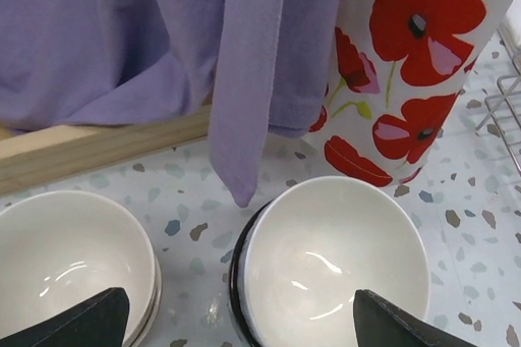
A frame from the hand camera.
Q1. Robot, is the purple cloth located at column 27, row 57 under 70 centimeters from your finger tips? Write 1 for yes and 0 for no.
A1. 1

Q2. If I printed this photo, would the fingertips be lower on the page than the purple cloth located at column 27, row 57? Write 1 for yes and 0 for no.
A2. 1.

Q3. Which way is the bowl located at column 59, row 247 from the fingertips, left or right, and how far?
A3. It comes to 13.1 centimeters to the left.

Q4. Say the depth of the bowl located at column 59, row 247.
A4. Around 27.3 centimeters.

